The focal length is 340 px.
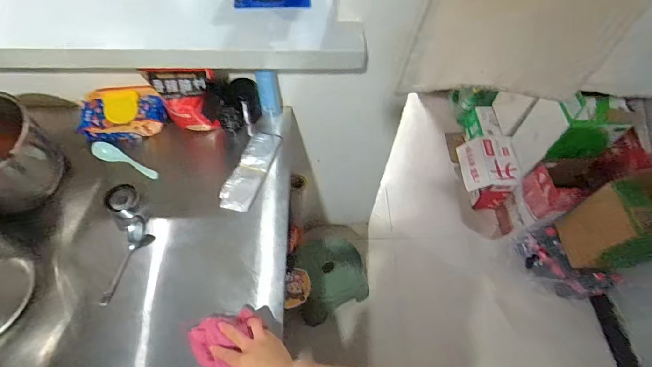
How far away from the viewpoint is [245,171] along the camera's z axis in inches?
30.39

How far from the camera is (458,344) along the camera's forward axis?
138.9cm

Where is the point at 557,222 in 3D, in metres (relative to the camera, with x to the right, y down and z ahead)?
(0.932, 0.155, 1.383)

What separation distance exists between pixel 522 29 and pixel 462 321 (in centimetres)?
114.3

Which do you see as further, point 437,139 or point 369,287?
point 437,139

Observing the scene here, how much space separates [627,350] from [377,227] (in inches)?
45.45

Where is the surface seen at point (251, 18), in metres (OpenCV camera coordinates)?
(-0.158, -0.351, 0.734)

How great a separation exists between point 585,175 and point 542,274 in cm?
52.2

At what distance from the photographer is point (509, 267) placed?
1.481 meters

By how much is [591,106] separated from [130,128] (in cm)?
142.0

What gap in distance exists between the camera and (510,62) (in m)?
0.787

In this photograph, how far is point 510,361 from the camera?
4.746 ft

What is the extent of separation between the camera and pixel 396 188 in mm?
1782

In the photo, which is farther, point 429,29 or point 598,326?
point 598,326

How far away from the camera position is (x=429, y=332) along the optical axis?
139.8 centimetres

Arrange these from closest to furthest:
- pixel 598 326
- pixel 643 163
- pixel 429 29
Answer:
pixel 429 29 < pixel 643 163 < pixel 598 326

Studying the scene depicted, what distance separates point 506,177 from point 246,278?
1293mm

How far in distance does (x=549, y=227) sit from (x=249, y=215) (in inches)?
51.49

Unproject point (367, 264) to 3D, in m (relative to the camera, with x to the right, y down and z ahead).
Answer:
(0.178, 0.346, 1.479)

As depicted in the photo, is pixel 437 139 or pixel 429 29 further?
pixel 437 139

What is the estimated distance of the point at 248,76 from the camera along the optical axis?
0.815 metres

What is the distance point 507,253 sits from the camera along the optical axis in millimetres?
1462

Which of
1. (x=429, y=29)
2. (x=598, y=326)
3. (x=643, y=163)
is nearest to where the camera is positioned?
(x=429, y=29)
